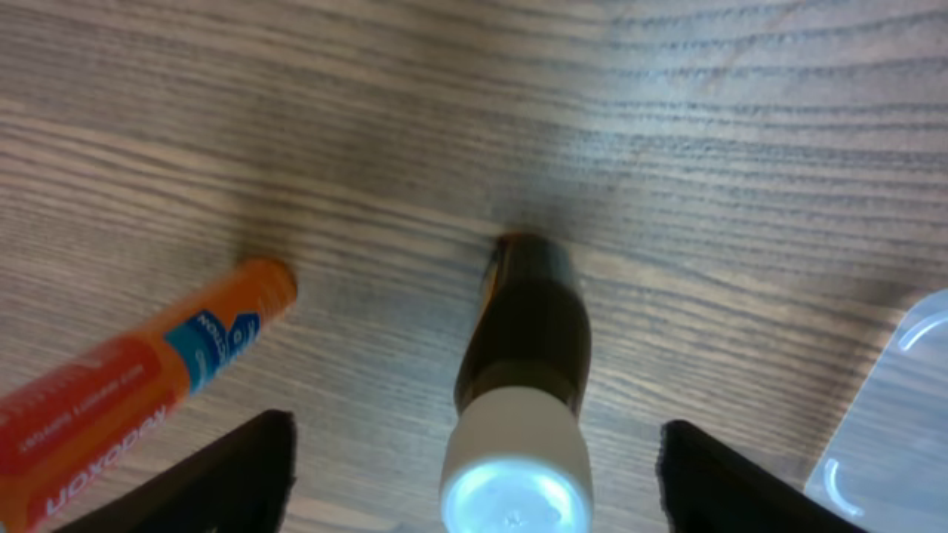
If I nudge the orange tube @ (77, 416) away from the white cap @ (514, 474), which way does it travel in the photo, left or right?
left
A vertical partition drawn in the image halfway between the orange tube @ (77, 416) and the white cap @ (514, 474) splits the picture in two. Which part holds the white cap @ (514, 474): left or right?
right
